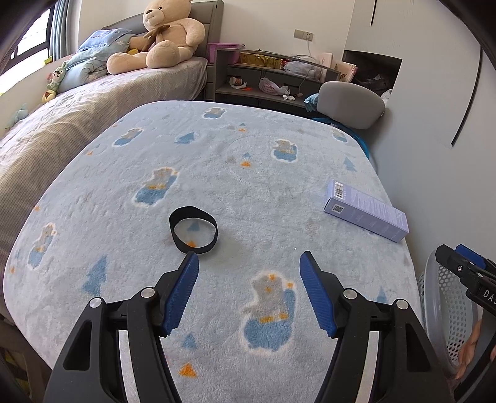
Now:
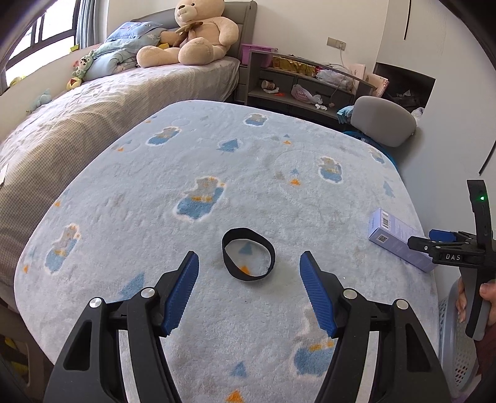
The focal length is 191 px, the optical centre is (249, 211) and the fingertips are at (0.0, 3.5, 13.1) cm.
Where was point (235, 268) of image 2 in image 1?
[182, 244]
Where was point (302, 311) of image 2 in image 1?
[249, 282]
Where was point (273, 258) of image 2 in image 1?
[216, 232]
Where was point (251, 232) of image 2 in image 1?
[197, 210]
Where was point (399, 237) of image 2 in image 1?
[356, 206]
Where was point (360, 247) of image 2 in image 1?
[314, 219]
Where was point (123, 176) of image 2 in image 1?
[91, 176]
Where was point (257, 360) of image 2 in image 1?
[205, 331]
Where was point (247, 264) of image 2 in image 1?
[194, 240]
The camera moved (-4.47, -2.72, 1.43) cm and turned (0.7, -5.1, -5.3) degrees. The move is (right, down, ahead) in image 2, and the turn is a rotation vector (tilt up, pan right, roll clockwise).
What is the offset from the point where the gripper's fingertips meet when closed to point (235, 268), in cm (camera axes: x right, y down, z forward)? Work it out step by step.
Same point in image 1: (182, 244)
Lens distortion: too large to triangulate
Depth by eye ≈ 18.0 cm
Right of the camera = (x − centre x) × depth ÷ focal length = (235 − 249) × 18.0 ÷ 191 = -1.3 cm
Down from the camera = (y − centre y) × depth ÷ focal length = (268 − 211) × 18.0 ÷ 191 = 5.4 cm
Offset = (right, down, depth) − fingertips = (-1.3, 5.4, 18.0) − (0.0, 3.5, 13.1) = (-1.3, 1.9, 4.9) cm
Would the fingertips close on that exact spot? no
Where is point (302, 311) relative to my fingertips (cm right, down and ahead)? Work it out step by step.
Same point in image 1: (249, 282)
Lens distortion: too large to triangulate
Depth by eye ≈ 17.3 cm
Right of the camera ≈ 5.5 cm
Down from the camera ≈ 10.3 cm
Offset = (right, down, depth) − fingertips = (5.5, 10.3, 17.3) − (0.0, 3.5, 13.1) = (5.5, 6.8, 4.2) cm
Would the fingertips close on that exact spot? no
